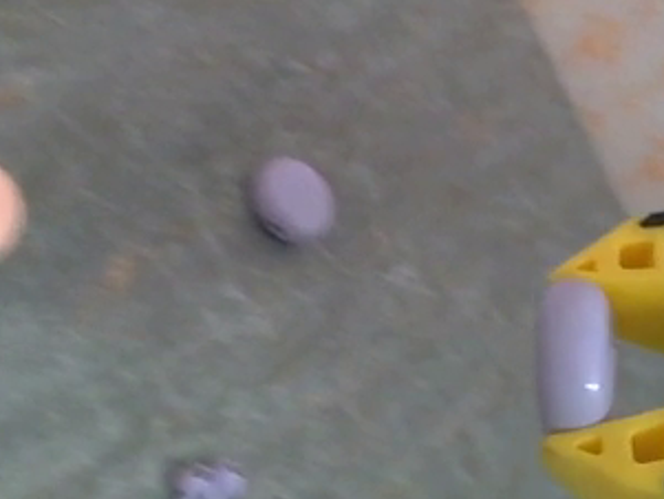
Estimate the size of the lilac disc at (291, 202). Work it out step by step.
Physical size ≈ 5.0 cm
Endpoints: (291, 157), (291, 246)
Apparent size = 246 − 157 = 89 px
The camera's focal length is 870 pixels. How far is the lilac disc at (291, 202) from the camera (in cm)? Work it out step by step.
Distance from the camera = focal length × physical size ÷ apparent size = 870 × 5.0 ÷ 89 = 48.9 cm
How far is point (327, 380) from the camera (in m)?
0.459
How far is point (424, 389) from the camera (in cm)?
50.6
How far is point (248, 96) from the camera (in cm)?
52.9
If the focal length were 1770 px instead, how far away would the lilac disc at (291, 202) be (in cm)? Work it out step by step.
Distance from the camera = focal length × physical size ÷ apparent size = 1770 × 5.0 ÷ 89 = 99.4 cm
